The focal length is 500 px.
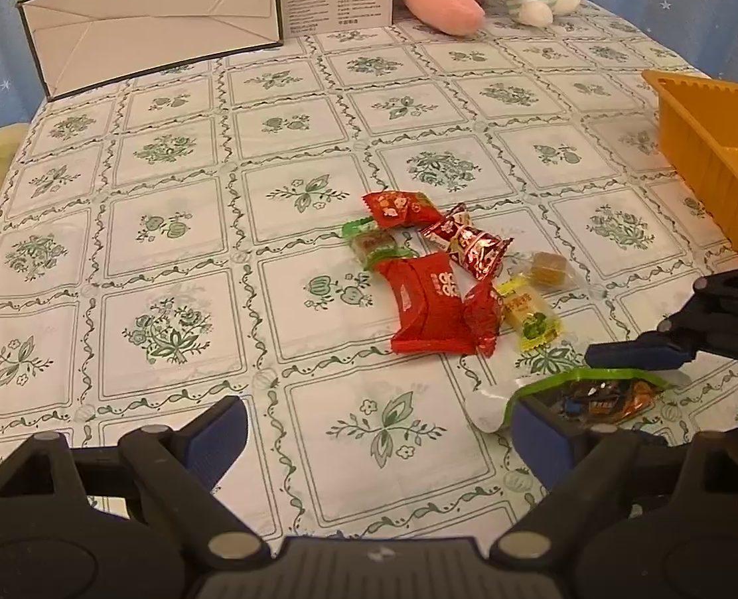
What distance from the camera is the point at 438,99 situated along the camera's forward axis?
1.351ft

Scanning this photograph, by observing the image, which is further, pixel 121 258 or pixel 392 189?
pixel 392 189

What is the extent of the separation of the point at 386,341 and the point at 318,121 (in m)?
0.21

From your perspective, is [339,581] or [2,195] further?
[2,195]

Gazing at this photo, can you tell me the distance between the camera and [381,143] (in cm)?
37.3

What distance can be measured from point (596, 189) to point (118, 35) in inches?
18.94

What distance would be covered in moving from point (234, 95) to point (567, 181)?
30.0 cm

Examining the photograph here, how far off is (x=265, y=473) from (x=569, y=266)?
0.22m

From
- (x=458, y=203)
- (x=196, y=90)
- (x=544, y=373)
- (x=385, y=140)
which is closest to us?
(x=544, y=373)

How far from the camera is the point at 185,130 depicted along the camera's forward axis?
383 mm

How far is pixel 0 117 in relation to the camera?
0.84 m

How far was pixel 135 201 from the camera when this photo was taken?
0.33 metres

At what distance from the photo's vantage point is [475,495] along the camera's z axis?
21.4cm

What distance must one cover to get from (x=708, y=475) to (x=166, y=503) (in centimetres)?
9.6

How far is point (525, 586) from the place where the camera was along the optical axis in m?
0.05

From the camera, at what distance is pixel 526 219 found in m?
0.33

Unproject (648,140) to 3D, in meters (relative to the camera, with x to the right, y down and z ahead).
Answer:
(0.260, -0.147, 0.393)

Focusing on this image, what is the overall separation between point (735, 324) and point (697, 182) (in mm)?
226

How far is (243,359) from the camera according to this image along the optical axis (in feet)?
0.85

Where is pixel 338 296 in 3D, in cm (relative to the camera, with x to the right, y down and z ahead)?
(-1.8, -0.2, 28.3)

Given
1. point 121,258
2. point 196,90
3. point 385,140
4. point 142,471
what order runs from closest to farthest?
1. point 142,471
2. point 121,258
3. point 385,140
4. point 196,90

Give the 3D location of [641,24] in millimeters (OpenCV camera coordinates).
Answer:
(561, -563, 794)
